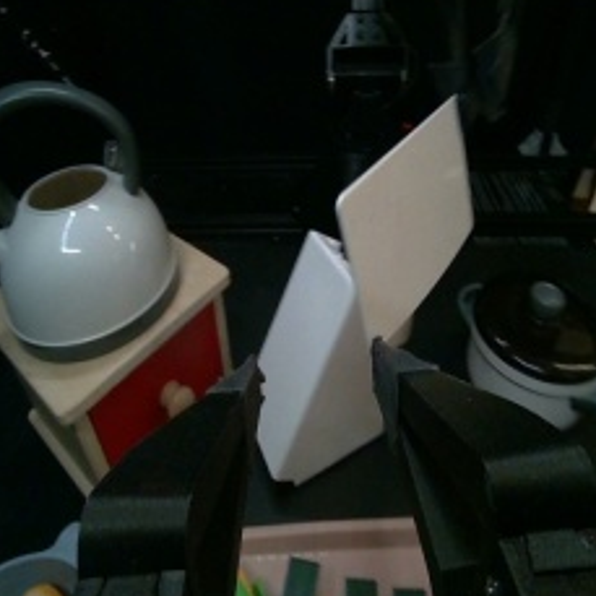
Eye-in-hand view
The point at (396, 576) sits 11.4 inches from the camera.
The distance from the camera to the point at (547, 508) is 2.8 inches.
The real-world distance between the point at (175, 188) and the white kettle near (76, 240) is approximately 17.3 inches.
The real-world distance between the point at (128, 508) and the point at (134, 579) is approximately 0.3 inches.
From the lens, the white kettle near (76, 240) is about 10.7 inches away.
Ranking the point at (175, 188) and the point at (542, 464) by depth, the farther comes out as the point at (175, 188).
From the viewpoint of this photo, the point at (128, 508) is 2.8 inches away.
